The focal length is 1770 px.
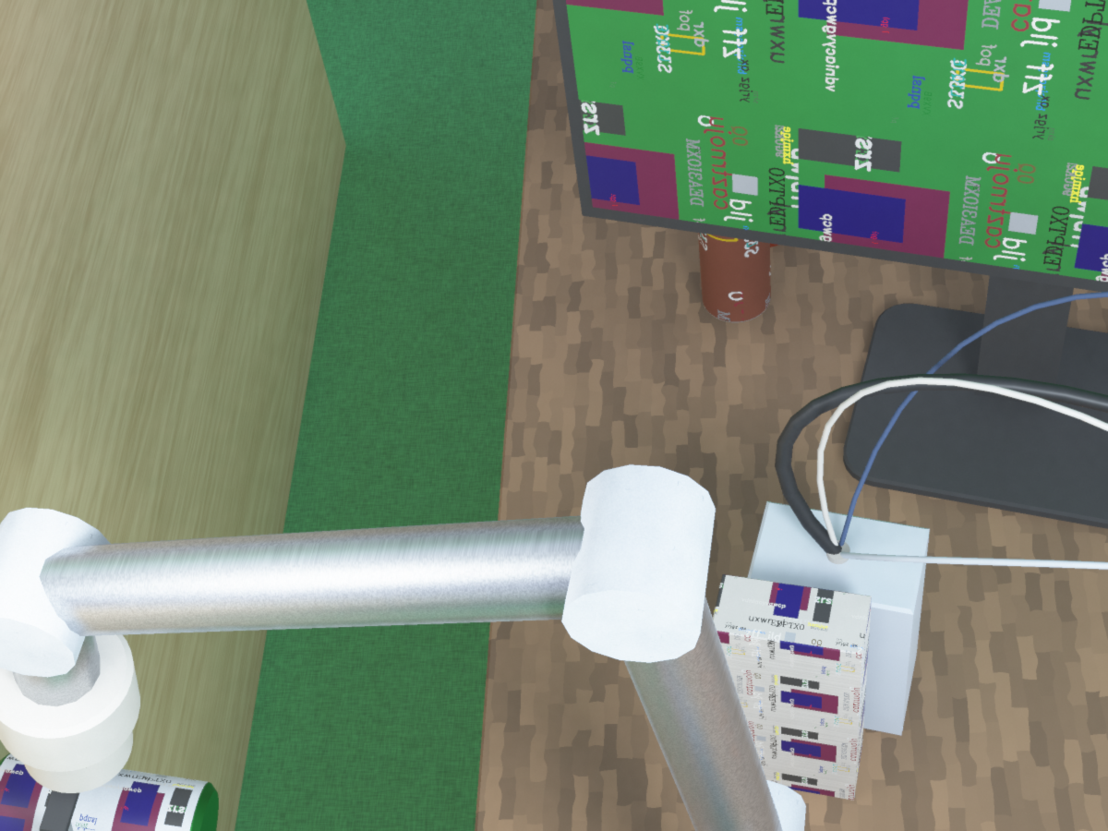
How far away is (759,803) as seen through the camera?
82.7 cm

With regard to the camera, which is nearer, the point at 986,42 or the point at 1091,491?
the point at 986,42

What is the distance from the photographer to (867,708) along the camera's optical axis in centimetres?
112.5

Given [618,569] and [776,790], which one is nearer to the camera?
[618,569]

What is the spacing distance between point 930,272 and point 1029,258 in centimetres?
22.9

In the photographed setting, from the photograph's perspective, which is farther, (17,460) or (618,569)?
(17,460)

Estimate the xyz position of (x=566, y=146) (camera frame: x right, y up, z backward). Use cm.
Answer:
(1.1, 22.9, -150.8)

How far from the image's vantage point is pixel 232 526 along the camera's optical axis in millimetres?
1844

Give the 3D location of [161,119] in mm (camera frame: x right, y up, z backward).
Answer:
(-368, 277, -1661)

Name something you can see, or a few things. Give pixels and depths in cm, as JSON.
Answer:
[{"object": "box", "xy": [799, 678], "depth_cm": 101.1}]

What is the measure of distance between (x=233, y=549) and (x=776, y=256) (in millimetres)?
748

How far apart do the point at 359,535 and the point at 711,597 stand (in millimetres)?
529

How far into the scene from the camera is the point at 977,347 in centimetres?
131.6

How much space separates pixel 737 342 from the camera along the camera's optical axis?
4.451 ft

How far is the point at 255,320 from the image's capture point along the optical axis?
1955 millimetres

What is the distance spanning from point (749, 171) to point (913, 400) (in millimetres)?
238

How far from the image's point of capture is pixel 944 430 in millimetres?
1273

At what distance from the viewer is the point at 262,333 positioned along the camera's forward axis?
1.98m
